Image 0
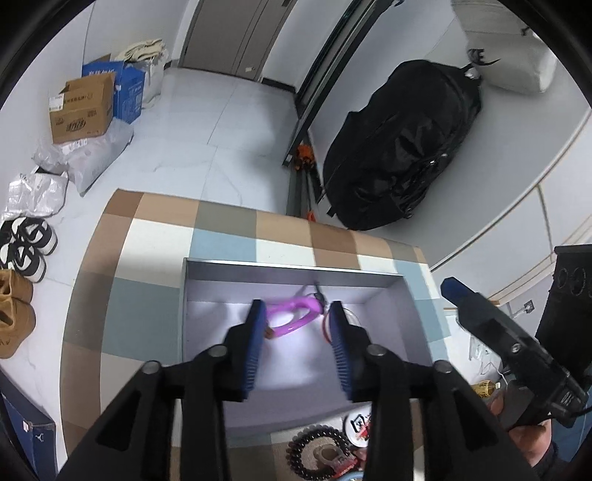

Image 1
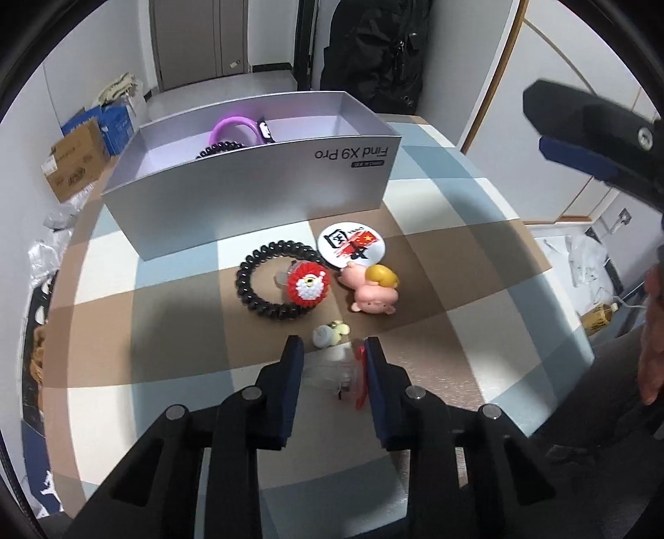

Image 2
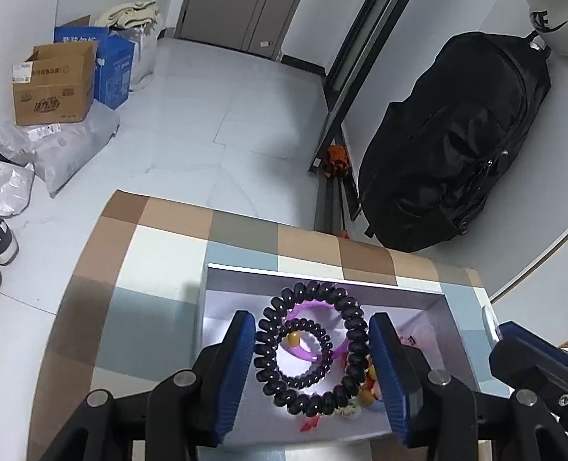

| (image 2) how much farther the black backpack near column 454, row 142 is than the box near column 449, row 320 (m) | 0.19 |
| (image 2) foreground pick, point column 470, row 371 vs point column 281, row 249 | point column 470, row 371 |
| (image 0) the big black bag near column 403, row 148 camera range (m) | 0.35 |
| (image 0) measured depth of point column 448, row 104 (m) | 0.26 |
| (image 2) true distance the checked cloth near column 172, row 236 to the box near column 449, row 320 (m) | 0.23 |
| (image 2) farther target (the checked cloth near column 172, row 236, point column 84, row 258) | checked cloth near column 172, row 236 |
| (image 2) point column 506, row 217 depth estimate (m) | 0.41 |
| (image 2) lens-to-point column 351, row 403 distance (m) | 0.18 |
